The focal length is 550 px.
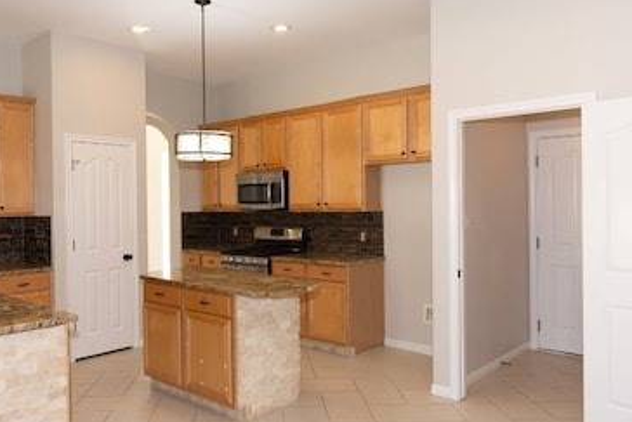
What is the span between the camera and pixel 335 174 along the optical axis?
18.6ft

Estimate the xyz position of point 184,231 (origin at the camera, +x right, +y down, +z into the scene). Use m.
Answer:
(-1.69, 0.26, 6.92)

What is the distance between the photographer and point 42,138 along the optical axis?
4.93 m

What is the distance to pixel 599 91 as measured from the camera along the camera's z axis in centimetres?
345

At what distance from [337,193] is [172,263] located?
2.64 m

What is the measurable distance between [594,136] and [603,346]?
4.17 ft

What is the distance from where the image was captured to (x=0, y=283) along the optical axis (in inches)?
175

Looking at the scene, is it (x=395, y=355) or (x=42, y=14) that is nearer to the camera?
(x=42, y=14)

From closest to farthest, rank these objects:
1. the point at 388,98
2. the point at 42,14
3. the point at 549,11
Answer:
the point at 549,11, the point at 42,14, the point at 388,98

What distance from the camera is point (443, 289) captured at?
13.7ft

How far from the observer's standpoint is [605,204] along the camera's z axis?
344 cm

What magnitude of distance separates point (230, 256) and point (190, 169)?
4.97 ft

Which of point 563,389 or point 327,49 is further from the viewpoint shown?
point 327,49

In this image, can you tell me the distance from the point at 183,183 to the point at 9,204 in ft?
7.68

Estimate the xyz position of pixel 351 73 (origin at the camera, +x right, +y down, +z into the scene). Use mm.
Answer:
(371, -1490, 5943)

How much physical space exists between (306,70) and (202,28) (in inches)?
67.3

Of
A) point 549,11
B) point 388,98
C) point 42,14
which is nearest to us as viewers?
point 549,11

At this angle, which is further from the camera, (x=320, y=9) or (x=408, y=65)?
(x=408, y=65)

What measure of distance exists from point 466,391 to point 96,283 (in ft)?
11.2

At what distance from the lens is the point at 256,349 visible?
373 centimetres

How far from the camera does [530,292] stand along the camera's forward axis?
573 centimetres

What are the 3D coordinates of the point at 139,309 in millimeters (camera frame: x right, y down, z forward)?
(-1818, 1013, 5524)

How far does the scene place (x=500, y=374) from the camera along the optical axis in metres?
4.85
